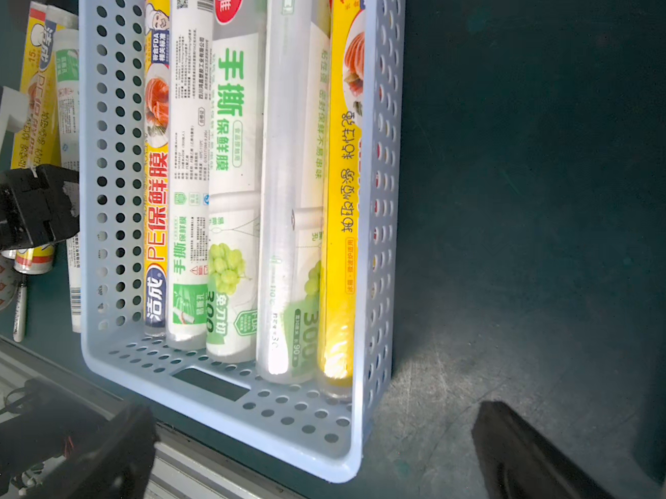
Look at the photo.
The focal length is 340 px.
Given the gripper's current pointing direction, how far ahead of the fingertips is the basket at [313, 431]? 2.6 inches
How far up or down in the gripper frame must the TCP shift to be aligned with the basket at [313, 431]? 3.7 inches down
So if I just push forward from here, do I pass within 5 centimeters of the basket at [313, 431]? no
